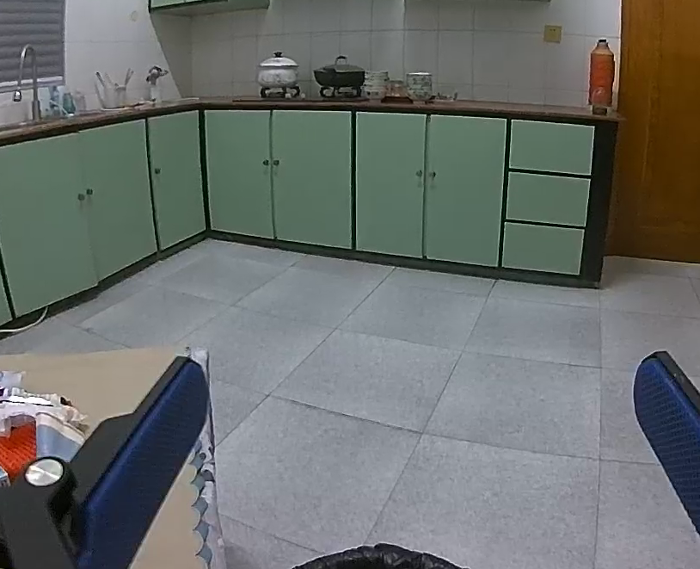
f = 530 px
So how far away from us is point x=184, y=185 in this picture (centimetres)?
about 277.3 centimetres
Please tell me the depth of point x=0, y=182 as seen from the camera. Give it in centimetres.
about 172.4 centimetres
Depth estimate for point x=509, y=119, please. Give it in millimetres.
about 2125 millimetres
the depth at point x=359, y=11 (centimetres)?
about 272.3 centimetres
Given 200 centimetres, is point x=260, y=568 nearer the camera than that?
yes
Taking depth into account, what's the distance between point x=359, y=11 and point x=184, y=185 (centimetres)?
about 138.8 centimetres
